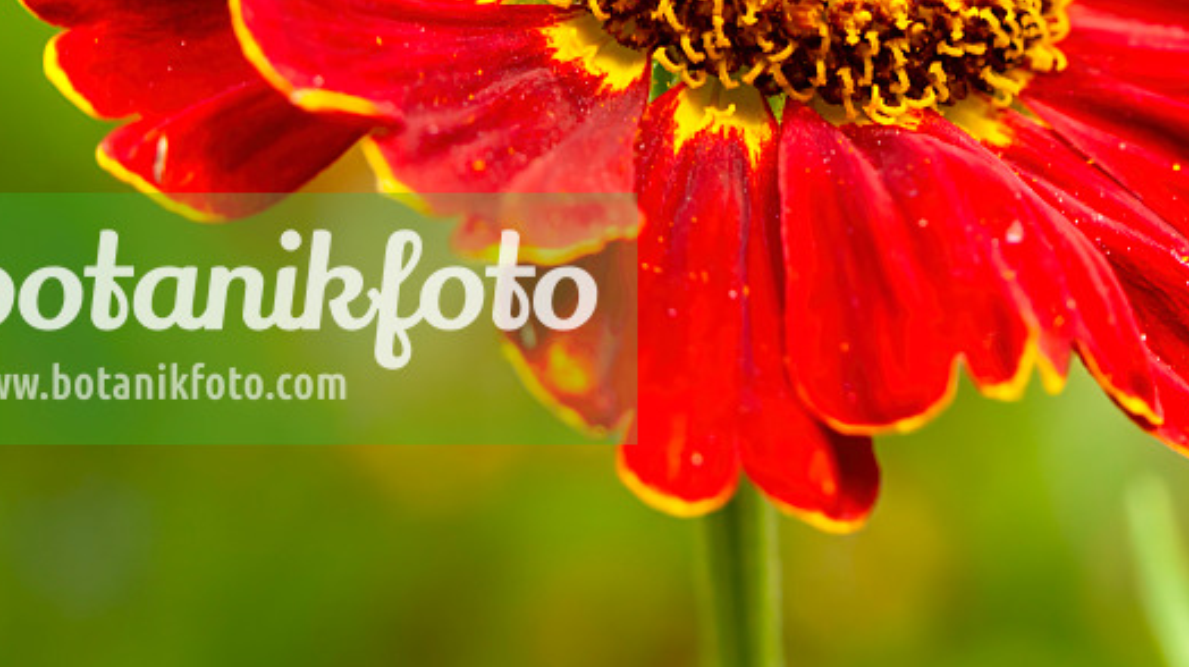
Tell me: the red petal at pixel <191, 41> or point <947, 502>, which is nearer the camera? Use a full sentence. In the depth comparison of the red petal at pixel <191, 41> and point <947, 502>, the closer one is the red petal at pixel <191, 41>.
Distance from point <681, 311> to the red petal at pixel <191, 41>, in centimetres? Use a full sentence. The distance separating the red petal at pixel <191, 41> and point <681, 311> is roughly 1.7 centimetres.
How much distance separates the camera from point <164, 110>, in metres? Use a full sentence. Point <164, 110> appears at a camera distance of 0.096 metres.
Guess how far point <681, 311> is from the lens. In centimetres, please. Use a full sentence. The distance from the camera to point <681, 311> is 9.6 centimetres.
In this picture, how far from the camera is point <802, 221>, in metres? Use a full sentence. Measured from the camera, point <802, 221> is 0.101 metres away.
